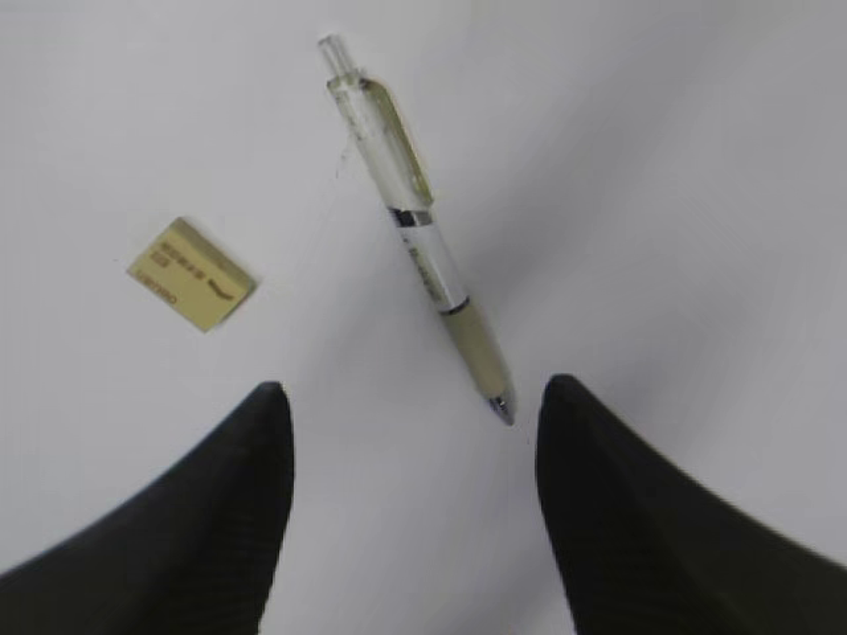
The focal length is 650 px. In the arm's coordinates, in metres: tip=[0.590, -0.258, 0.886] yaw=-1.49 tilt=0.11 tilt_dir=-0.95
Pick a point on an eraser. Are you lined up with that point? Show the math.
Eraser: pixel (180, 267)
Going straight down, the gripper lands at: (384, 255)
Error right in the picture ≈ -0.064 m
Error up in the picture ≈ 0.001 m
Picture right, in the arm's axes = (cos(yaw), sin(yaw)) = (cos(-1.49), sin(-1.49)) = (0.081, -0.997)
Picture up, in the arm's axes = (-sin(yaw), cos(yaw)) = (0.997, 0.081)
Move = error right × picture right + error up × picture up = -0.064 × (0.081, -0.997) + 0.001 × (0.997, 0.081) = (-0.004, 0.064) m
Goal = tip + move = (0.590, -0.258) + (-0.004, 0.064) = (0.586, -0.194) m
Length of the move = √((-0.004)² + 0.064²) = 0.064 m
Lined up (within 0.02 m)? 0.064 ≥ 0.02, so no
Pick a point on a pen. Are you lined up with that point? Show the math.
Pen: pixel (365, 105)
Going straight down, the gripper lands at: (384, 255)
Error right in the picture ≈ -0.005 m
Error up in the picture ≈ 0.050 m
Picture right, in the arm's axes = (cos(yaw), sin(yaw)) = (cos(-1.49), sin(-1.49)) = (0.081, -0.997)
Picture up, in the arm's axes = (-sin(yaw), cos(yaw)) = (0.997, 0.081)
Move = error right × picture right + error up × picture up = -0.005 × (0.081, -0.997) + 0.050 × (0.997, 0.081) = (0.049, 0.009) m
Goal = tip + move = (0.590, -0.258) + (0.049, 0.009) = (0.639, -0.249) m
Length of the move = √(0.049² + 0.009²) = 0.050 m
Lined up (within 0.02 m)? 0.050 ≥ 0.02, so no
